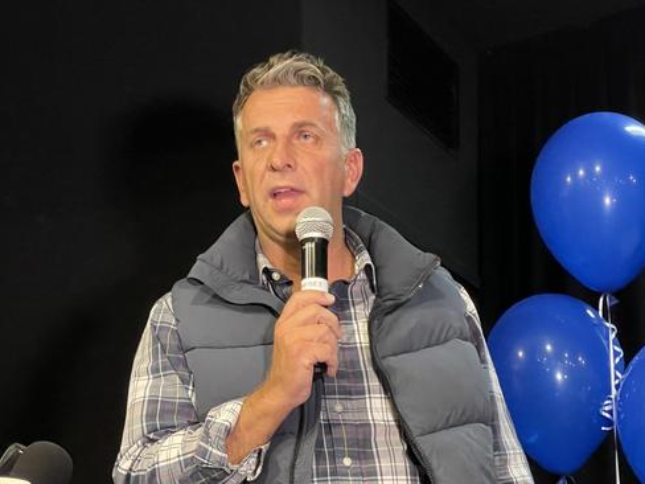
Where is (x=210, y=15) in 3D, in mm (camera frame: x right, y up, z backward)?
(-296, 602, -2875)

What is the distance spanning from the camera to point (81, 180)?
243 centimetres

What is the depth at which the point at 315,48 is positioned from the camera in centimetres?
322

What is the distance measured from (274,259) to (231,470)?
45 centimetres

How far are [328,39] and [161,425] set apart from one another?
6.34 ft

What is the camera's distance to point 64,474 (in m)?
1.14

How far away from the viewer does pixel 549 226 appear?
9.96ft

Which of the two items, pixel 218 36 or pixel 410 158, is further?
pixel 410 158

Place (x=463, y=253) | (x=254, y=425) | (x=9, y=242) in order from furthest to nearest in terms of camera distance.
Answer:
(x=463, y=253) > (x=9, y=242) > (x=254, y=425)

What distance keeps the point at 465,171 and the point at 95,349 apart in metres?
2.71

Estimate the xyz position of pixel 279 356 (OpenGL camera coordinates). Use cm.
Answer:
(-6, -15, -142)

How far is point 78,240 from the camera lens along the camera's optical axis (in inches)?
94.6

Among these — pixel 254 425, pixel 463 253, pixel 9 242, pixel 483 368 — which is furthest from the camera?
pixel 463 253

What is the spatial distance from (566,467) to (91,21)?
1.73m

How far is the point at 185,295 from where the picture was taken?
5.79ft

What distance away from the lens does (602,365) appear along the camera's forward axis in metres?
2.98

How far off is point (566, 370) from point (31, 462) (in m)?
2.08

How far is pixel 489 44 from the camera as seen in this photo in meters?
4.95

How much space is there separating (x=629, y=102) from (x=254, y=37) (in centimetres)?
212

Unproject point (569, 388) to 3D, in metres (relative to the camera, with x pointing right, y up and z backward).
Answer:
(0.67, -0.40, -2.92)

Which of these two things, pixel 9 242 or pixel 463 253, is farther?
pixel 463 253

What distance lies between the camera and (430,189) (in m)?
4.37

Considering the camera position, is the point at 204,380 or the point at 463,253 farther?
the point at 463,253
